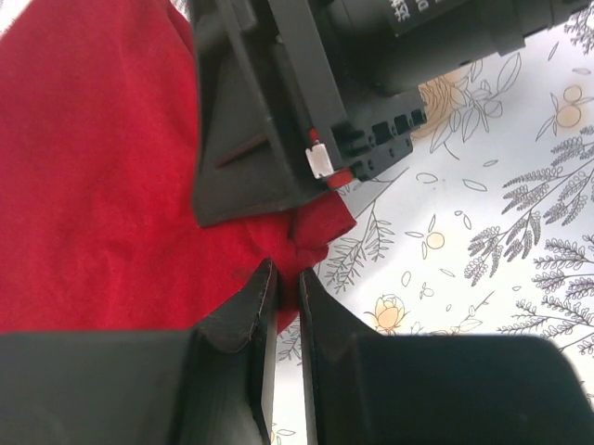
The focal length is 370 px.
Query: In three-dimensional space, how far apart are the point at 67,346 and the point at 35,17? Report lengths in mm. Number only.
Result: 224
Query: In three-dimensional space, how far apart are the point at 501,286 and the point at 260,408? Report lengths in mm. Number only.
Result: 160
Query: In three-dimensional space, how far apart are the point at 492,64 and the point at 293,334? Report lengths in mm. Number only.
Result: 177
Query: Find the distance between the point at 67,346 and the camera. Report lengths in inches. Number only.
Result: 1.3
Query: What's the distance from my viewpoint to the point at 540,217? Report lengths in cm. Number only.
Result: 18.5
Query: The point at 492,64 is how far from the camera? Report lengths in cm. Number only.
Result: 18.3
